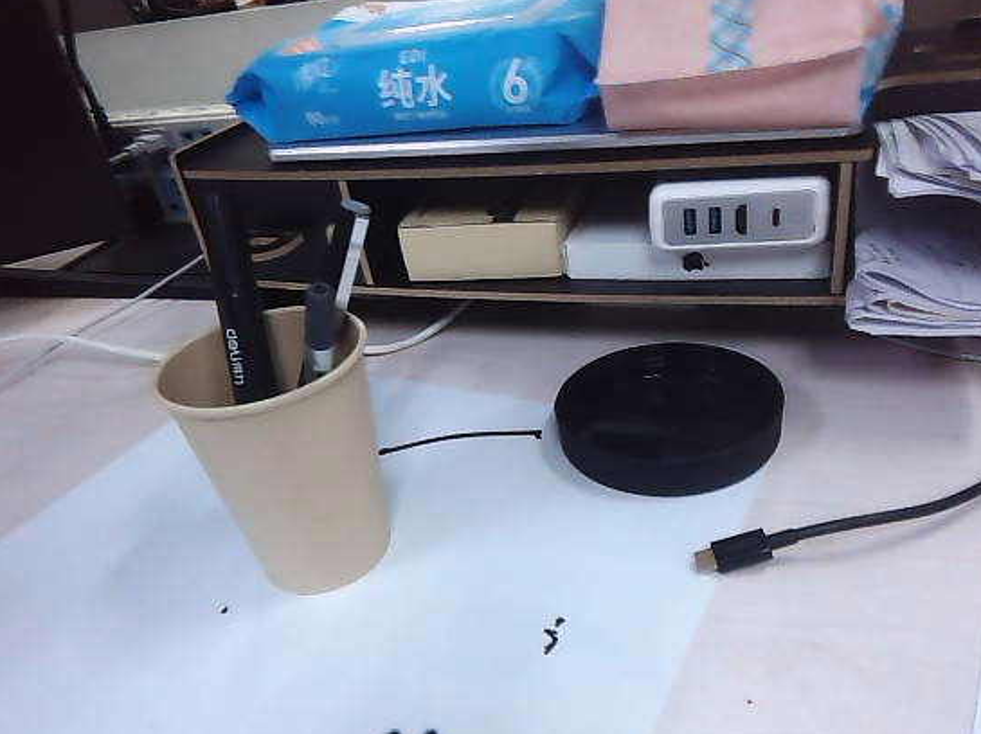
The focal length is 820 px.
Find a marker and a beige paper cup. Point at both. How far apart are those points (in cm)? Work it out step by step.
Marker: at (229, 263), depth ≈ 29.5 cm
Beige paper cup: at (290, 461), depth ≈ 28.0 cm
Offset in the image plane ≈ 7.5 cm
Depth offset = 29.5 - 28.0 = 1.5 cm
Total distance = sqrt(offset in the image plane^2 + depth offset^2) = sqrt(7.5^2 + 1.5^2) = 7.6 cm
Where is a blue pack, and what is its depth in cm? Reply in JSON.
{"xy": [486, 58], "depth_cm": 37.9}
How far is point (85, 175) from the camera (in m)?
0.55
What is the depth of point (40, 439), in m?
0.46
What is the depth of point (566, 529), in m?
0.33
